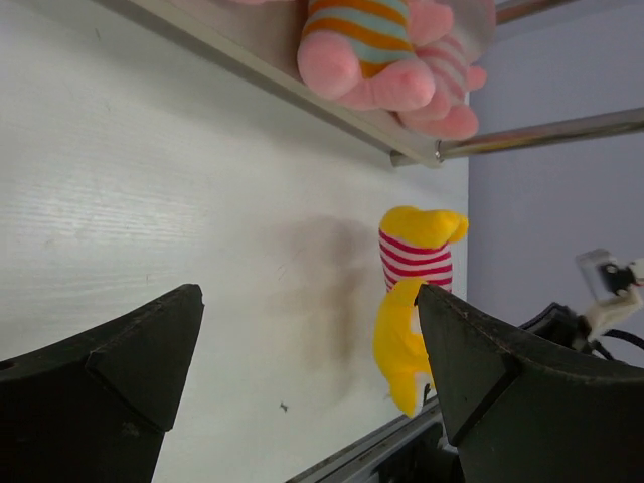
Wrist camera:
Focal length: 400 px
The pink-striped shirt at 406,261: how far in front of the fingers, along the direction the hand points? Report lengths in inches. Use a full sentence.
Counting only the direction the gripper points, the pink-striped shirt at 406,261 is ahead of the jaw tips by 4.9 in.
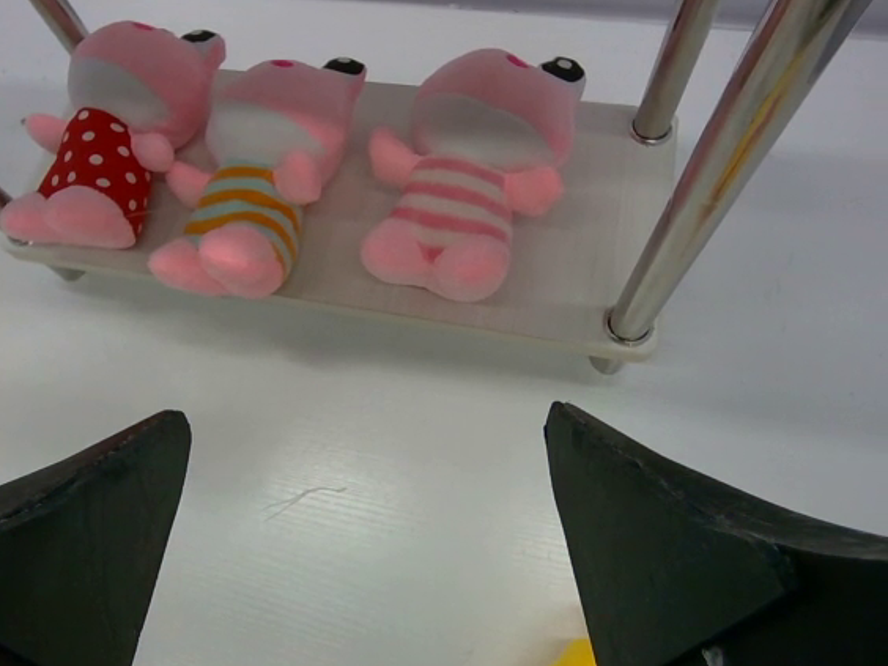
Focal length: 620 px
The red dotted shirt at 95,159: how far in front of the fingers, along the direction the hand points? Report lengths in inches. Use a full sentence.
Counting only the direction the gripper points, the red dotted shirt at 95,159 is ahead of the jaw tips by 11.0 in.
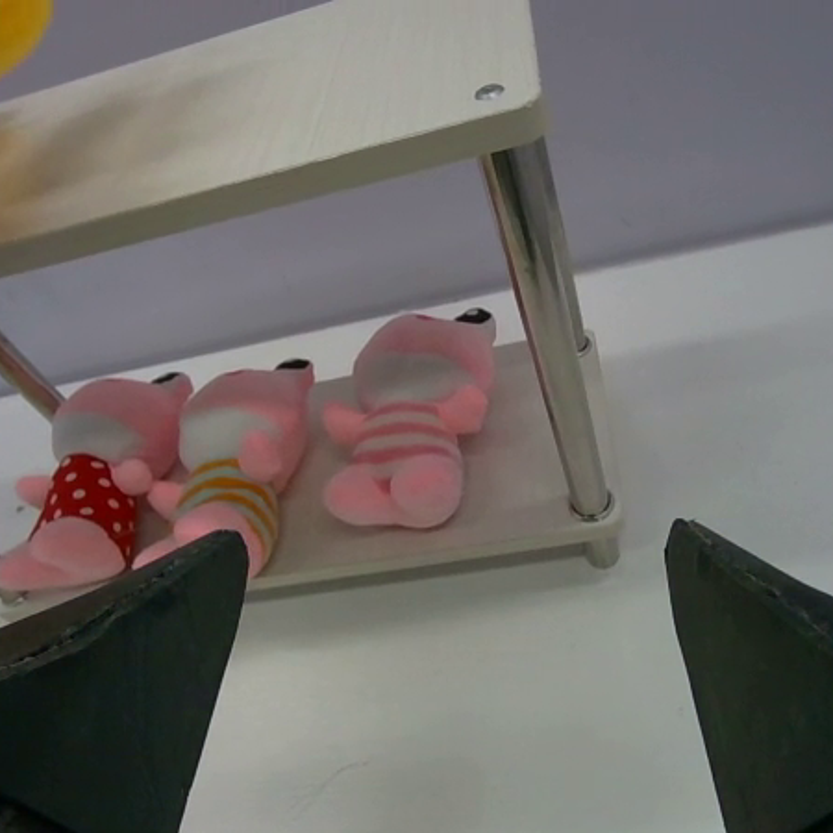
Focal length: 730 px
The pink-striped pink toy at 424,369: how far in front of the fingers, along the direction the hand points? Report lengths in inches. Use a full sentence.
Counting only the direction the gripper points, the pink-striped pink toy at 424,369 is ahead of the jaw tips by 11.2 in.
